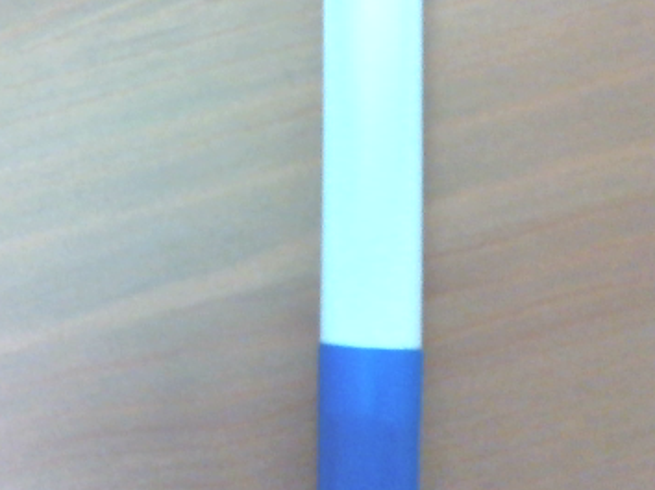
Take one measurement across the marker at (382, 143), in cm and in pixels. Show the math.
Actual size ≈ 1.4 cm
Edges: (323, 143), (423, 144)
Size in the image = √((423 − 323)² + (144 − 143)²) = 100 px
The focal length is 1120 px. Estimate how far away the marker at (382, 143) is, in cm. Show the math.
Depth = focal length × actual size ÷ size in the image = 1120 × 1.4 ÷ 100 = 15.7 cm
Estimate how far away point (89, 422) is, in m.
0.166
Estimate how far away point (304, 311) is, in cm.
16.8
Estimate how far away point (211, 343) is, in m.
0.167
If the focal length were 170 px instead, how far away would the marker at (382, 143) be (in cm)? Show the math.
Depth = focal length × actual size ÷ size in the image = 170 × 1.4 ÷ 100 = 2.4 cm
